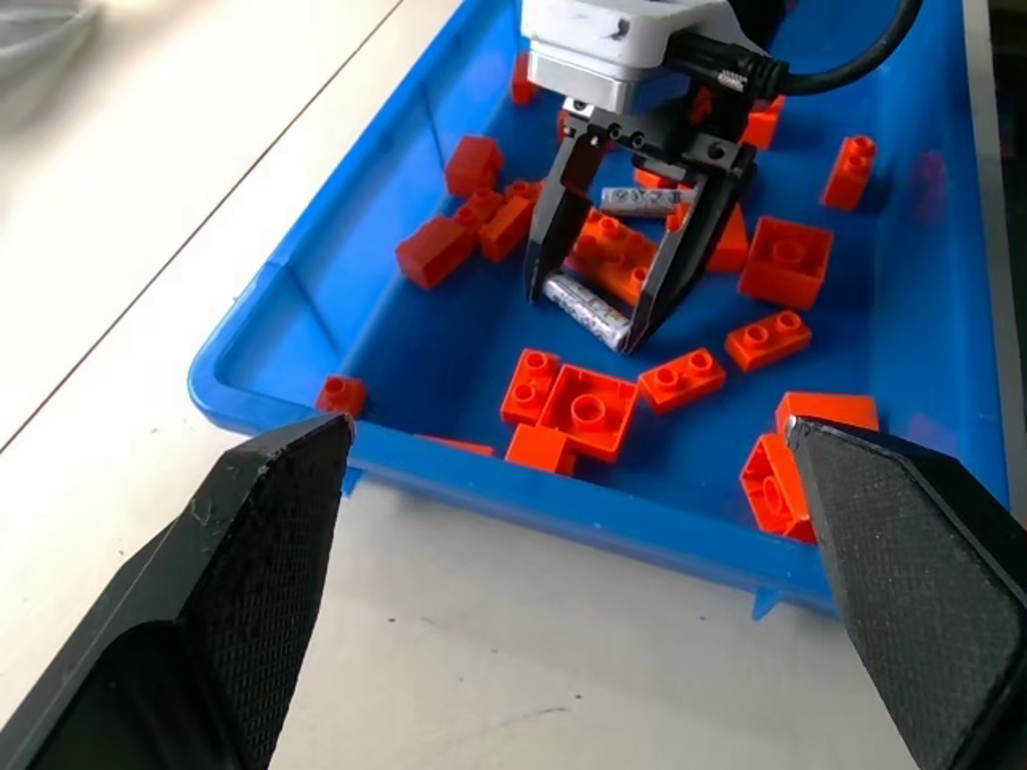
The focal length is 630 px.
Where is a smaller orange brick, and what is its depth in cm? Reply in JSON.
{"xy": [694, 376], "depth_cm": 22.7}
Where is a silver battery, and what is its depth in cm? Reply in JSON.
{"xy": [580, 303], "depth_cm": 24.6}
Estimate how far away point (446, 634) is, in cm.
19.5
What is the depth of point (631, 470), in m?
0.217
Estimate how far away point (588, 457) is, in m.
0.220
